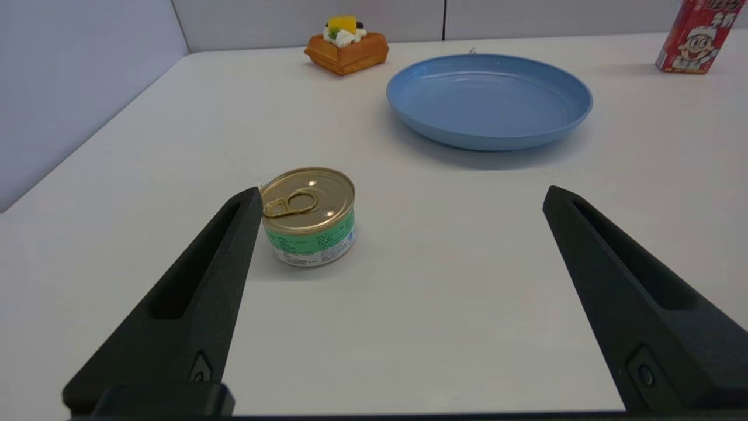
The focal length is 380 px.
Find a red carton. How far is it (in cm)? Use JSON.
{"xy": [689, 50], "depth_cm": 43.4}
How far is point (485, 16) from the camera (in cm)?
56.2
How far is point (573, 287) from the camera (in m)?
0.225
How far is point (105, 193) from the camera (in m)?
0.324
